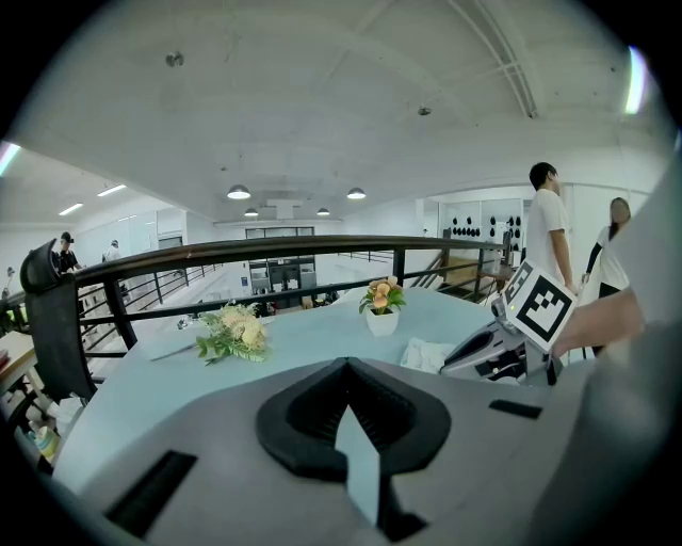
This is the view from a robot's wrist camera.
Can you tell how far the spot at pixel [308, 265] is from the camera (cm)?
719cm

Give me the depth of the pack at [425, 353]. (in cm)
26cm

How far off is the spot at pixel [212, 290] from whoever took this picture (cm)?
418cm

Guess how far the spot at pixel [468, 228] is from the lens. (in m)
3.83m

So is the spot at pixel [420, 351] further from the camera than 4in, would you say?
Yep

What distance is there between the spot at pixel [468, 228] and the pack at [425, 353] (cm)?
517cm

